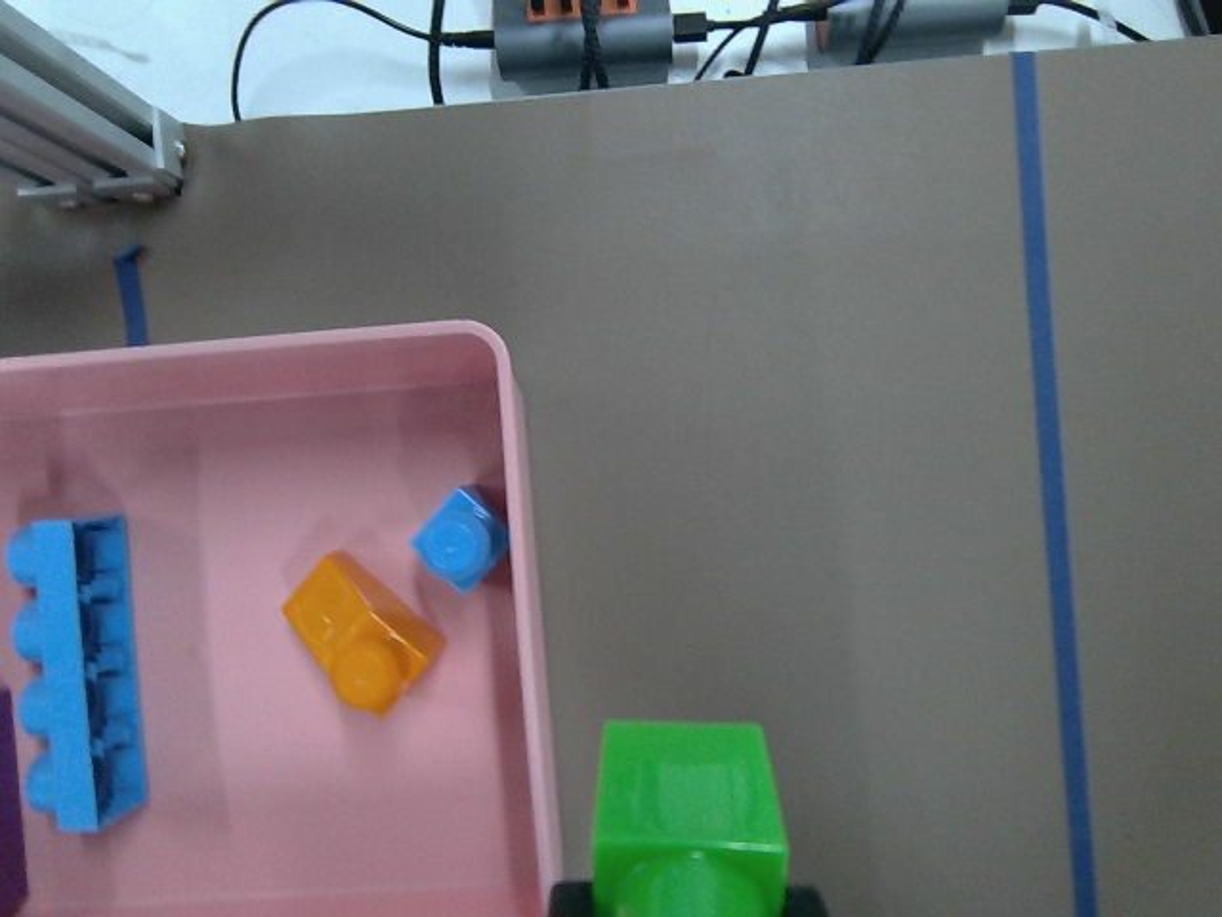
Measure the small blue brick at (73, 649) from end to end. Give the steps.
Actual size ≈ 12.9 cm
Edge pixels: (63, 520), (89, 832)
Apparent size = sqrt((89 - 63)^2 + (832 - 520)^2) = 313 px
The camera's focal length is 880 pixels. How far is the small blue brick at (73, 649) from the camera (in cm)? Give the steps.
Depth = focal length * actual size / apparent size = 880 * 12.9 / 313 = 36.3 cm
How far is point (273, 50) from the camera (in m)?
0.50
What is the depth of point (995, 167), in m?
0.39
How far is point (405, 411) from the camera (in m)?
0.39
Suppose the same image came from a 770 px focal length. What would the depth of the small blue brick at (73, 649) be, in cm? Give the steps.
Depth = focal length * actual size / apparent size = 770 * 12.9 / 313 = 31.7 cm
